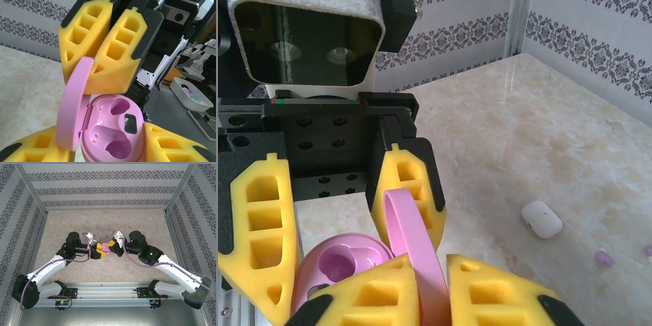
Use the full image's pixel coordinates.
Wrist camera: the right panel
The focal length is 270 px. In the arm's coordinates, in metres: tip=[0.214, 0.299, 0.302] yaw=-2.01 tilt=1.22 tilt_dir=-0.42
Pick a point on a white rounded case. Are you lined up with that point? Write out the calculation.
White rounded case: at (542, 219)
Where the gripper would land if lowered straight down: (437, 266)
Error right in the picture ≈ 0.149 m
Error up in the picture ≈ 0.182 m
Picture right, in the arm's axes = (cos(yaw), sin(yaw)) = (cos(-2.01), sin(-2.01)) = (-0.425, -0.905)
Picture up, in the arm's axes = (-sin(yaw), cos(yaw)) = (0.905, -0.425)
Move = error right · picture right + error up · picture up = 0.149 · (-0.425, -0.905) + 0.182 · (0.905, -0.425) = (0.101, -0.212) m
New position = tip + move = (0.214, 0.299) + (0.101, -0.212) = (0.315, 0.087) m
Distance to move = √(0.101² + (-0.212)²) = 0.235 m
Lined up (within 0.02 m)? 0.235 ≥ 0.02, so no
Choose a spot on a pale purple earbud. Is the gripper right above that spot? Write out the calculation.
Pale purple earbud: at (604, 258)
Where the gripper would land if lowered straight down: (437, 266)
Error right in the picture ≈ 0.224 m
Error up in the picture ≈ 0.124 m
Picture right, in the arm's axes = (cos(yaw), sin(yaw)) = (cos(-2.01), sin(-2.01)) = (-0.425, -0.905)
Picture up, in the arm's axes = (-sin(yaw), cos(yaw)) = (0.905, -0.425)
Move = error right · picture right + error up · picture up = 0.224 · (-0.425, -0.905) + 0.124 · (0.905, -0.425) = (0.017, -0.255) m
New position = tip + move = (0.214, 0.299) + (0.017, -0.255) = (0.231, 0.044) m
Distance to move = √(0.017² + (-0.255)²) = 0.256 m
Lined up (within 0.02 m)? 0.256 ≥ 0.02, so no
